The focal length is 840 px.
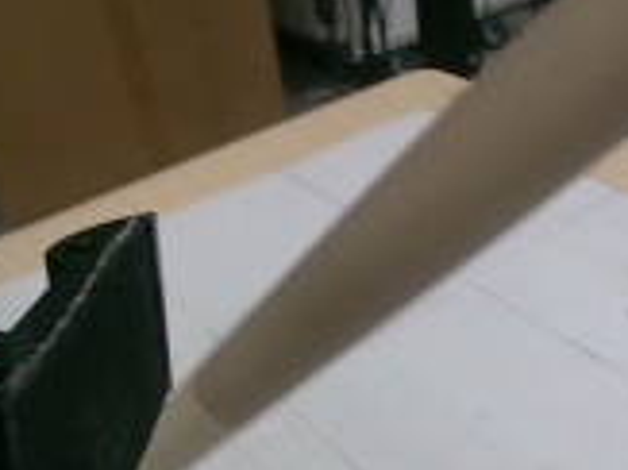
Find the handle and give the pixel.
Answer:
[545,121]

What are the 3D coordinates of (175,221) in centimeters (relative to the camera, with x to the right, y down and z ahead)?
(-9.2, -0.9, 56.5)

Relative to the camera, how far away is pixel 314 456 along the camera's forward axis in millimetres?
367

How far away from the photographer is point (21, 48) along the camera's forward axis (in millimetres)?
1785

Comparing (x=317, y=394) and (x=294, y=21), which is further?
(x=294, y=21)

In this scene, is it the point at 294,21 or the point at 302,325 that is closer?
the point at 302,325

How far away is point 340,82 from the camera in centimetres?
238.8

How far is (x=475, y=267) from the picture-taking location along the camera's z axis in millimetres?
470

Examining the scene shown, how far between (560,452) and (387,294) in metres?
0.263

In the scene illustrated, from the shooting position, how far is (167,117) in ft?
6.599

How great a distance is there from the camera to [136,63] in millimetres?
1919

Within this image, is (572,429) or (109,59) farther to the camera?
(109,59)

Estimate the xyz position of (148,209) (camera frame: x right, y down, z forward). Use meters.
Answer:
(-0.119, -0.018, 0.612)

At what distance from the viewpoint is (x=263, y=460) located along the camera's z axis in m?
0.370

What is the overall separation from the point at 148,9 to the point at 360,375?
1628 millimetres

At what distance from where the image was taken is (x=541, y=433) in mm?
358

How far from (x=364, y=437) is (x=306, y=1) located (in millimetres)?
2114

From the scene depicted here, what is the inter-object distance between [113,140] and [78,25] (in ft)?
0.906
